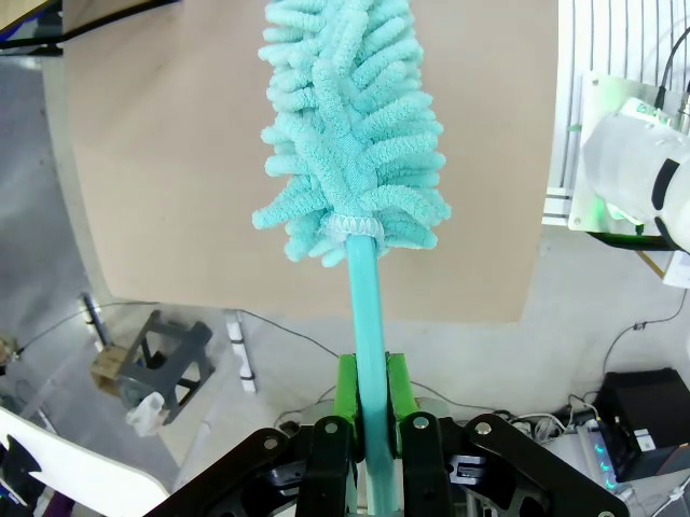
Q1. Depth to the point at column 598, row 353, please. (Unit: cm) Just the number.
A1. 144.7

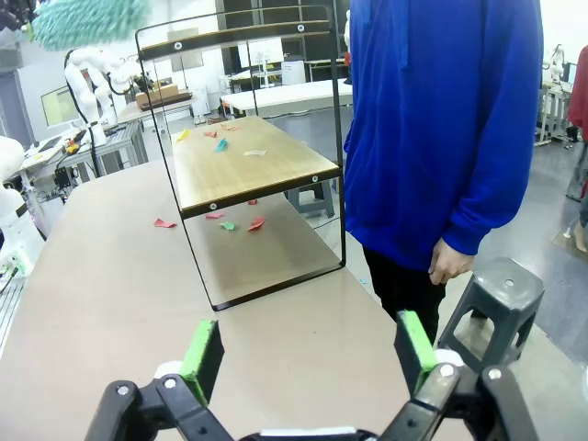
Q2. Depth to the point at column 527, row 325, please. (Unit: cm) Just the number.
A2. 97.8

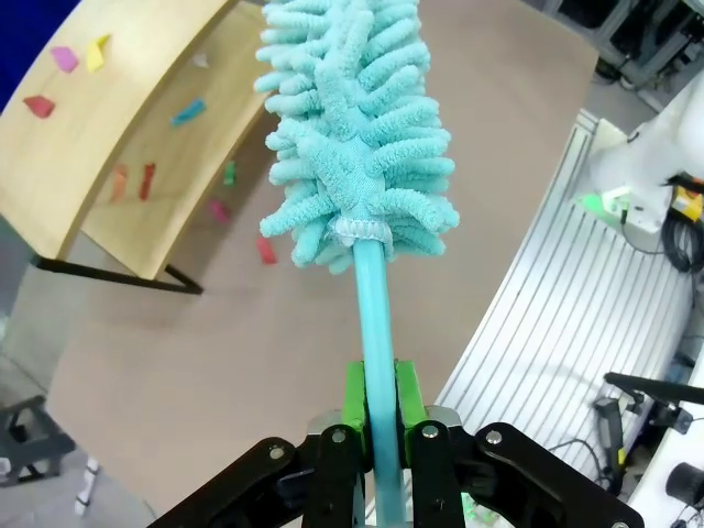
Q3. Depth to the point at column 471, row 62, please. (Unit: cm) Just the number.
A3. 63.7

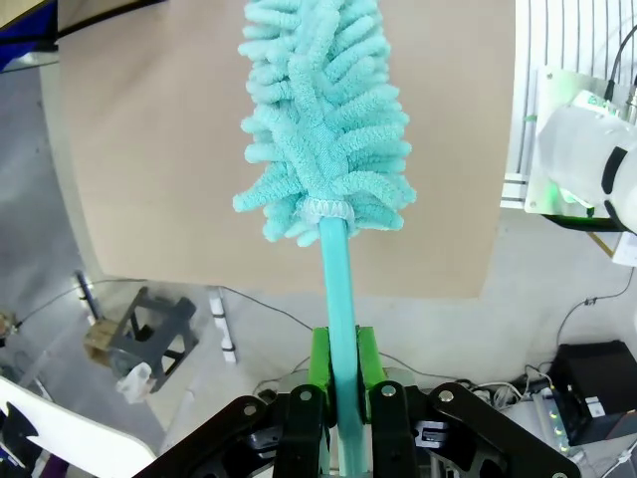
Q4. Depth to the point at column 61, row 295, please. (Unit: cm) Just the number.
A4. 187.1

